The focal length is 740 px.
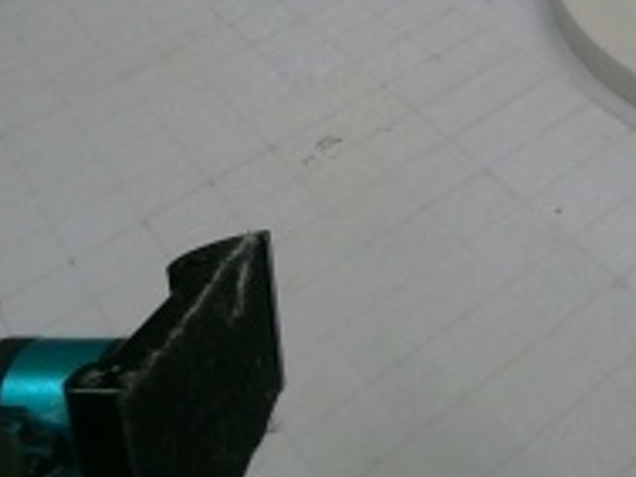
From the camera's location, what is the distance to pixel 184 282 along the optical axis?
0.282ft

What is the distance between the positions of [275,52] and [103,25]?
85 mm

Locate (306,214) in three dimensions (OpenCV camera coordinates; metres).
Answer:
(-0.003, -0.007, 0.236)

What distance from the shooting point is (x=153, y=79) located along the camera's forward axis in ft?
0.991

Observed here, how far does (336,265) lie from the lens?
22.1 centimetres

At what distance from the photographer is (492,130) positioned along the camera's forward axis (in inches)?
9.48

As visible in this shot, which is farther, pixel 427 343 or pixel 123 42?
pixel 123 42

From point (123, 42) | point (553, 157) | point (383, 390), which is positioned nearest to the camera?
point (383, 390)

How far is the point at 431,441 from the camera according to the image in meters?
0.178

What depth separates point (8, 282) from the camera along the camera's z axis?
249 millimetres

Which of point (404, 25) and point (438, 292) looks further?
point (404, 25)

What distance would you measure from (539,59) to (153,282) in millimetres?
152

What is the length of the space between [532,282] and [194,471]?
0.141m

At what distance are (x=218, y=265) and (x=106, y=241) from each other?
0.562 feet

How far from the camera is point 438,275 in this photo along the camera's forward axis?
20.9cm

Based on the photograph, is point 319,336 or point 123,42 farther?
point 123,42

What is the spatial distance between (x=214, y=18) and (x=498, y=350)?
0.200 metres

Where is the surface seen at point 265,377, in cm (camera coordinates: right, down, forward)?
(-0.6, 1.7, 9.5)

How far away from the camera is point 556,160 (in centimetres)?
22.5

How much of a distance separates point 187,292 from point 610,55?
20.1cm

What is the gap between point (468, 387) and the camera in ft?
0.604

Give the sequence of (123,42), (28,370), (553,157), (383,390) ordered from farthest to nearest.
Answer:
1. (123,42)
2. (553,157)
3. (383,390)
4. (28,370)

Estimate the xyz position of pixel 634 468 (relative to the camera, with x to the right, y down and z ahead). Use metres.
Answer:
(0.073, 0.054, 0.160)
